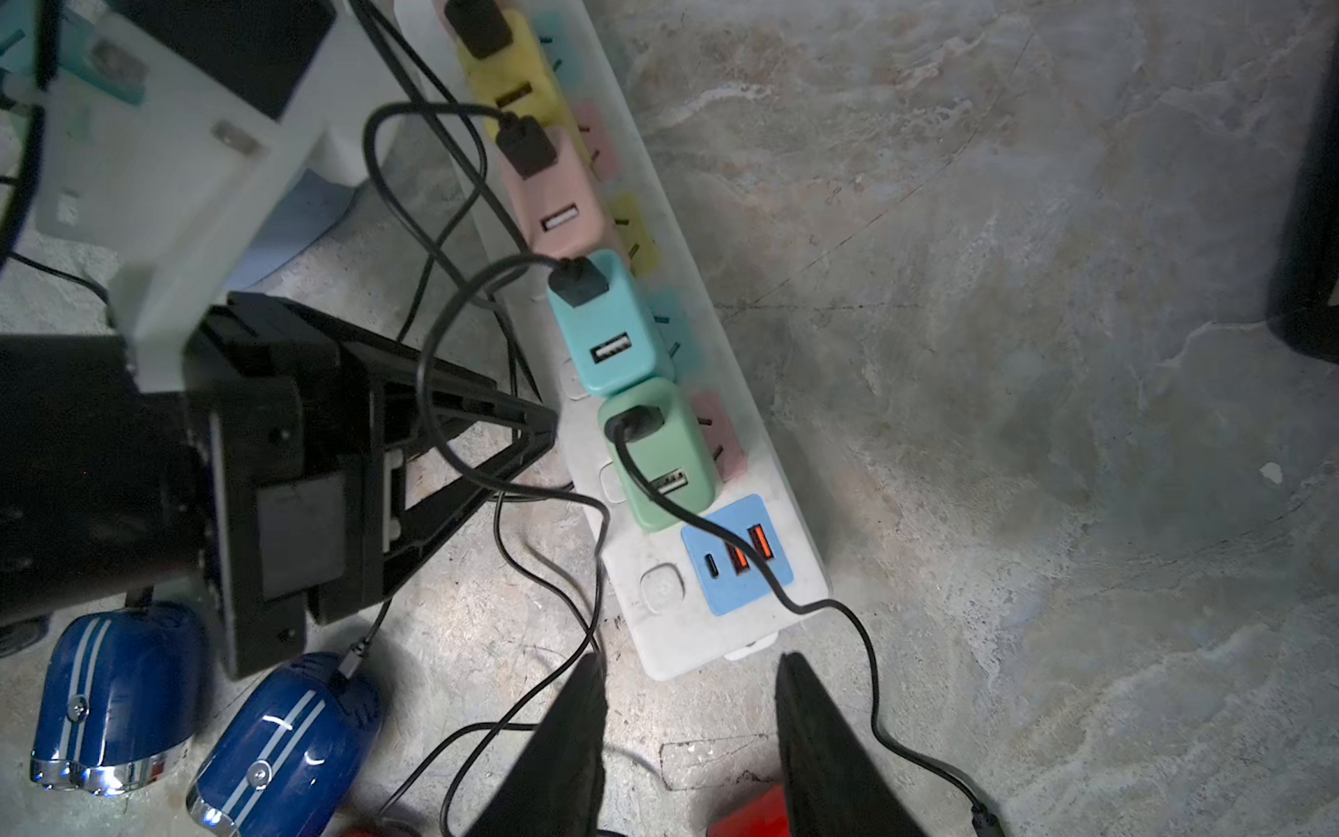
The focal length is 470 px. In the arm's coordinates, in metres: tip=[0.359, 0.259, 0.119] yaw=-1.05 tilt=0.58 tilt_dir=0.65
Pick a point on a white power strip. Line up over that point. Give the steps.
White power strip: at (681, 635)
Going straight down, the gripper lands at: (700, 581)
Offset right in the picture ≈ -0.007 m
Offset up in the picture ≈ -0.019 m
Picture right, in the arm's axes = (cos(yaw), sin(yaw)) = (cos(-1.05), sin(-1.05)) = (0.498, -0.867)
Picture up, in the arm's axes = (-sin(yaw), cos(yaw)) = (0.867, 0.498)
Move = offset right × picture right + offset up × picture up = -0.007 × (0.498, -0.867) + (-0.019) × (0.867, 0.498) = (-0.020, -0.003) m
New position = tip + move = (0.359, 0.259) + (-0.020, -0.003) = (0.339, 0.256) m
Distance to move = √((-0.020)² + (-0.003)²) = 0.02022 m
Lined up already (within 0.02 m)? 0.02022 ≥ 0.02, so no
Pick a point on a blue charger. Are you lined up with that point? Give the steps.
Blue charger: at (611, 335)
Going straight down, the gripper lands at: (700, 581)
Offset right in the picture ≈ -0.026 m
Offset up in the picture ≈ 0.077 m
Picture right, in the arm's axes = (cos(yaw), sin(yaw)) = (cos(-1.05), sin(-1.05)) = (0.498, -0.867)
Picture up, in the arm's axes = (-sin(yaw), cos(yaw)) = (0.867, 0.498)
Move = offset right × picture right + offset up × picture up = -0.026 × (0.498, -0.867) + 0.077 × (0.867, 0.498) = (0.054, 0.061) m
New position = tip + move = (0.359, 0.259) + (0.054, 0.061) = (0.413, 0.320) m
Distance to move = √(0.054² + 0.061²) = 0.081 m
Lined up (within 0.02 m)? 0.081 ≥ 0.02, so no
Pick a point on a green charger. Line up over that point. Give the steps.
Green charger: at (667, 446)
Going straight down, the gripper lands at: (700, 581)
Offset right in the picture ≈ -0.009 m
Offset up in the picture ≈ 0.047 m
Picture right, in the arm's axes = (cos(yaw), sin(yaw)) = (cos(-1.05), sin(-1.05)) = (0.498, -0.867)
Picture up, in the arm's axes = (-sin(yaw), cos(yaw)) = (0.867, 0.498)
Move = offset right × picture right + offset up × picture up = -0.009 × (0.498, -0.867) + 0.047 × (0.867, 0.498) = (0.036, 0.031) m
New position = tip + move = (0.359, 0.259) + (0.036, 0.031) = (0.395, 0.290) m
Distance to move = √(0.036² + 0.031²) = 0.048 m
Lined up already (within 0.02 m)? 0.048 ≥ 0.02, so no
